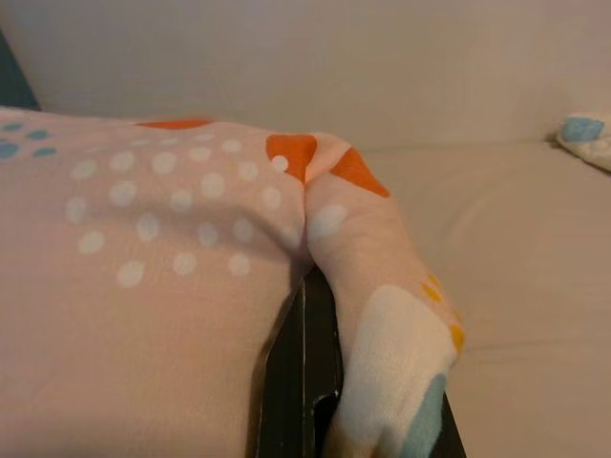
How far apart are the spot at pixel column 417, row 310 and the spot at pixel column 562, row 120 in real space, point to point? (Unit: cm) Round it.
114 cm.
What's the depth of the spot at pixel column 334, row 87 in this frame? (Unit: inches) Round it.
33 in.
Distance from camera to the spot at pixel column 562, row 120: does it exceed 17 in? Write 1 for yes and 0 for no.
1
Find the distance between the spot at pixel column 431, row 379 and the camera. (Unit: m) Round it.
0.06 m.
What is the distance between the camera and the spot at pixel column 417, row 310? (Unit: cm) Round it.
7 cm.
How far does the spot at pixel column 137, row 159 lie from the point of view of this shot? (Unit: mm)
100 mm.
